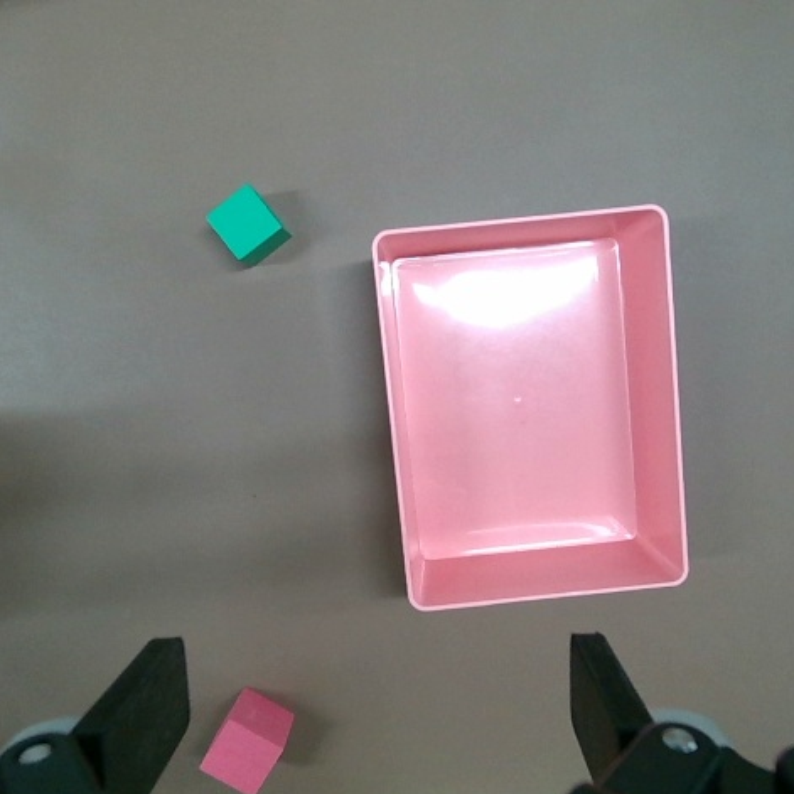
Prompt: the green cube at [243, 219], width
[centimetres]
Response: approximately 5.1 centimetres

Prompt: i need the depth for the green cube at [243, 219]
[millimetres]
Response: approximately 574 millimetres

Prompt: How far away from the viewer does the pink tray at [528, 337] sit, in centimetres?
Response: approximately 63.0 centimetres

